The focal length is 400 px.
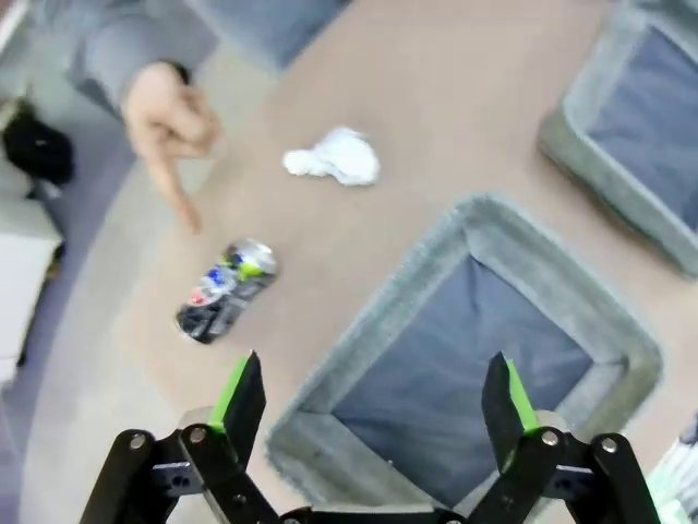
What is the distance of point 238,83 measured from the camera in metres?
1.564

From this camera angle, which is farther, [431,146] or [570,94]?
[431,146]

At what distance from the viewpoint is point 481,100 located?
36.0 cm

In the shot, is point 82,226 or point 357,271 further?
point 82,226

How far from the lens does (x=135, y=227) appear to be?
1.571 meters

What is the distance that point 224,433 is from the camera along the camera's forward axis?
0.099 metres

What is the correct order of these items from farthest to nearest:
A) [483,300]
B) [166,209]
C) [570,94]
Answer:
[166,209] > [483,300] > [570,94]

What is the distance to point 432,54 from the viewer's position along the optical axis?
0.376m

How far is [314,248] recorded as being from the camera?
39.3cm

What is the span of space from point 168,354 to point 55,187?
2.078 meters

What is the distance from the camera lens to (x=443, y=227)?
0.282m

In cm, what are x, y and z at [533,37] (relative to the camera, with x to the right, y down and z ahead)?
(19.5, -24.9, 34.8)

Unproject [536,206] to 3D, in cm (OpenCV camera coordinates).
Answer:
(17.0, -5.7, 34.2)

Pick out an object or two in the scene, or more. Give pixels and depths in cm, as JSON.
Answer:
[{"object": "crumpled paper wad", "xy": [333, 155], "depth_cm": 35.8}, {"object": "dark can", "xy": [228, 289], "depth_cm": 36.6}]

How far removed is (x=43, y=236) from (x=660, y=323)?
7.547ft

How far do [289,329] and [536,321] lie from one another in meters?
0.239

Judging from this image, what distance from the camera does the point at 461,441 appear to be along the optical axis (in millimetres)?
345

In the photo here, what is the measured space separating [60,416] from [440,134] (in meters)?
2.432
